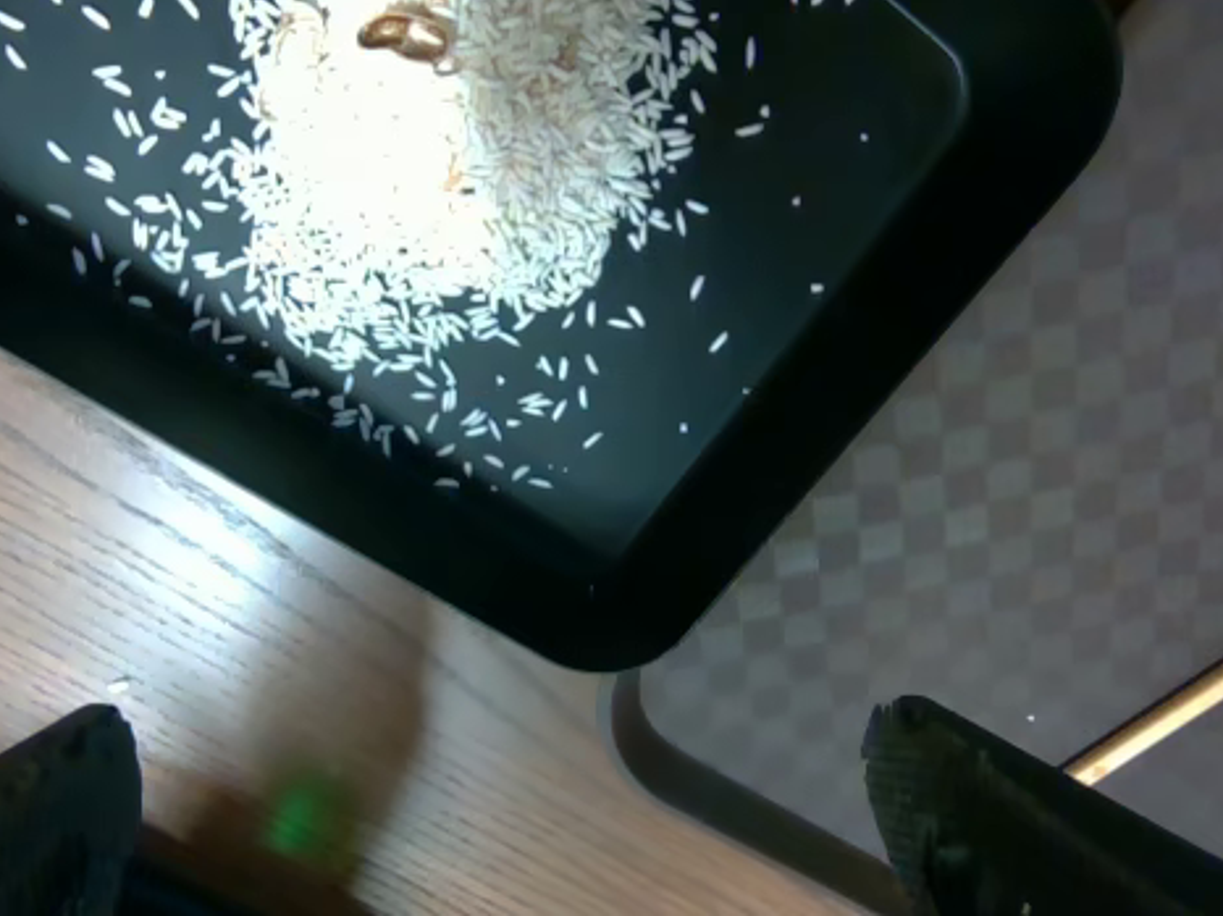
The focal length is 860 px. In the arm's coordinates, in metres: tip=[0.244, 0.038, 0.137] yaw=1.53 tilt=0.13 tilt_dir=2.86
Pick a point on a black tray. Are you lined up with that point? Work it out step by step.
Black tray: at (885, 234)
Spot straight below the gripper: (479, 393)
Offset right in the image ≈ 0.104 m
Offset up in the image ≈ 0.044 m
Image right, in the arm's axes = (cos(yaw), sin(yaw)) = (cos(1.53), sin(1.53)) = (0.041, 0.999)
Image up, in the arm's axes = (-sin(yaw), cos(yaw)) = (-0.999, 0.041)
Move = offset right × image right + offset up × image up = 0.104 × (0.041, 0.999) + 0.044 × (-0.999, 0.041) = (-0.040, 0.106) m
Goal = tip + move = (0.244, 0.038) + (-0.040, 0.106) = (0.204, 0.144) m
Length of the move = √((-0.040)² + 0.106²) = 0.113 m
Lined up (within 0.02 m)? 0.113 ≥ 0.02, so no
